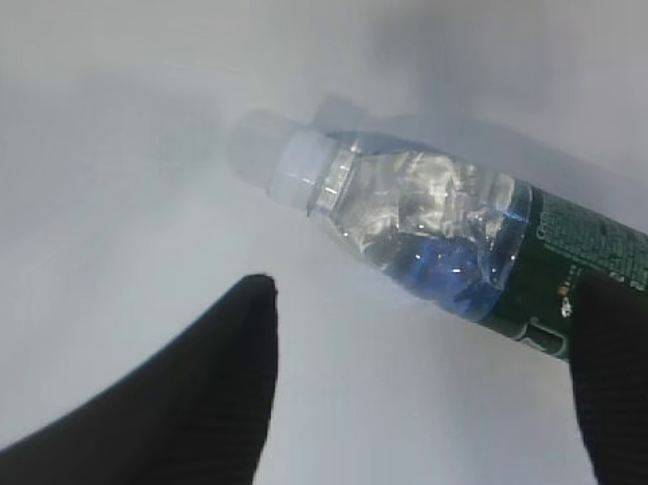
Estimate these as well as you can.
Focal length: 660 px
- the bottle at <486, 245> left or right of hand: right
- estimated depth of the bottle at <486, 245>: 24 cm
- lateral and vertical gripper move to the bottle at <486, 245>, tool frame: 2 cm to the right, 5 cm down
